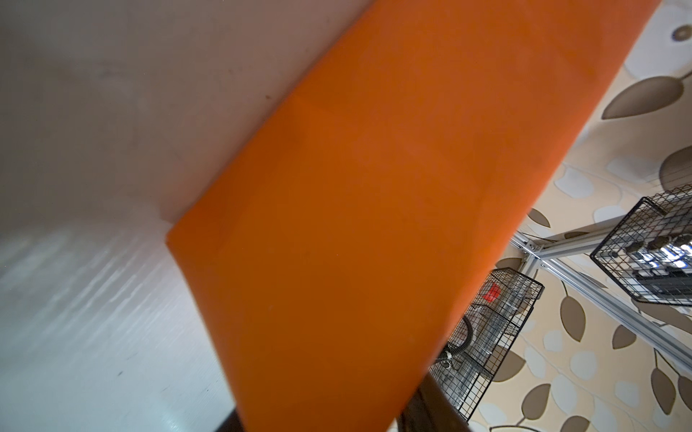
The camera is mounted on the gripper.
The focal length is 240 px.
**Question:** The spot at (597,215) is it farther from camera than the spot at (590,288)? (Y/N)
**Answer:** N

**Question:** Camera distance of the spot at (479,298)? No need to be exact.
**Answer:** The spot at (479,298) sits about 67 centimetres away.

**Question:** distance from camera to the spot at (554,266)? No need to be exact.
**Answer:** Somewhere near 73 centimetres.

